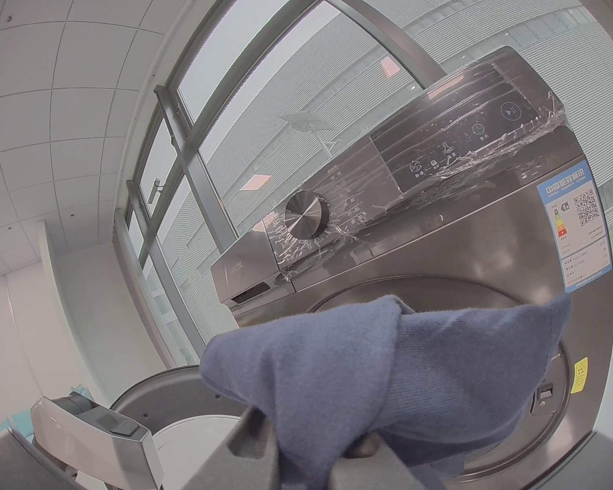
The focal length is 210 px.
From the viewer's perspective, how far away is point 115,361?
7.127 feet

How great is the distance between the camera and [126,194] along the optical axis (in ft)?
8.49

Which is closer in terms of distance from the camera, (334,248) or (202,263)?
(334,248)

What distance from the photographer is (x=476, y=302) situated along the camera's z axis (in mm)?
182

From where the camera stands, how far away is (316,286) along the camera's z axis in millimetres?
282

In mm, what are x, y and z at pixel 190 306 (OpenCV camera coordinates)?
(-1413, 734, 2310)

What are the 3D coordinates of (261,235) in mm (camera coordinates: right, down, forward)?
(-69, -15, 321)

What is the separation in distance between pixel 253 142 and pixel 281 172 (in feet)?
1.06

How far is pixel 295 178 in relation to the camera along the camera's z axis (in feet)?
3.83

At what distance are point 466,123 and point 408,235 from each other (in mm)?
121

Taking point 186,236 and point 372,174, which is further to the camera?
point 186,236

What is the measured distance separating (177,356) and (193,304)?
1065 millimetres

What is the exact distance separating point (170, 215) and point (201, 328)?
1.40 meters

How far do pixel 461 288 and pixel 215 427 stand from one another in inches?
16.04

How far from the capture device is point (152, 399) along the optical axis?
0.23 meters

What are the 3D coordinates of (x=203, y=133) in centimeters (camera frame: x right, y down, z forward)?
(-80.6, -90.6, 149.0)

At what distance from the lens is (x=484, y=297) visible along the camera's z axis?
0.575 feet

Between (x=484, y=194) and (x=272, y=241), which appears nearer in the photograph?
(x=484, y=194)

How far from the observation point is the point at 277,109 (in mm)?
1147

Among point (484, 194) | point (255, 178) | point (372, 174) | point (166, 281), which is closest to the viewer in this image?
point (484, 194)

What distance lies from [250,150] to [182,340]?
8.634 ft

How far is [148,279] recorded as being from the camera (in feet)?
9.26

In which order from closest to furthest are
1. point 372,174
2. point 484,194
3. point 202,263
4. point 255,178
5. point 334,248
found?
1. point 484,194
2. point 372,174
3. point 334,248
4. point 255,178
5. point 202,263
